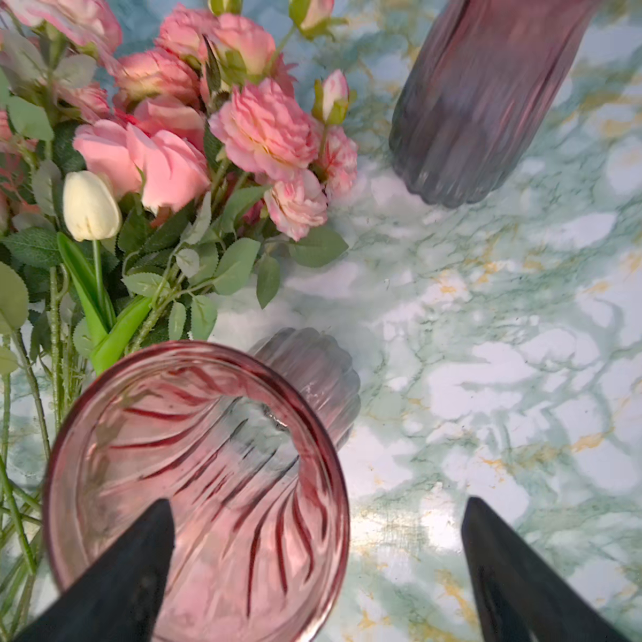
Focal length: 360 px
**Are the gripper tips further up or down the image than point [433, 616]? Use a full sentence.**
In the image, the gripper tips appear further up.

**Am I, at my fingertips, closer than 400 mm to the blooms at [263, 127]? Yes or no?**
yes

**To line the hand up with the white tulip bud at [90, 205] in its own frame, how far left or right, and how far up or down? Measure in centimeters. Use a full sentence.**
The in-plane displacement from the gripper axis to the white tulip bud at [90, 205] amounts to 15 cm to the left and 4 cm up.

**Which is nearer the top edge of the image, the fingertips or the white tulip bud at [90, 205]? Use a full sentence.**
The white tulip bud at [90, 205] is closer to the top edge than the fingertips.

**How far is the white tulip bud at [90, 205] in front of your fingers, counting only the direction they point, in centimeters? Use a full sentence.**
For the fingertips to be even with the white tulip bud at [90, 205], the arm must advance 18 cm.

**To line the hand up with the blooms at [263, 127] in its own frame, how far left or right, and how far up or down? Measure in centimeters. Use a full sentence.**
In the end effector's frame, pointing the fingers straight at the blooms at [263, 127] calls for a shift of 3 cm to the left and 9 cm up.

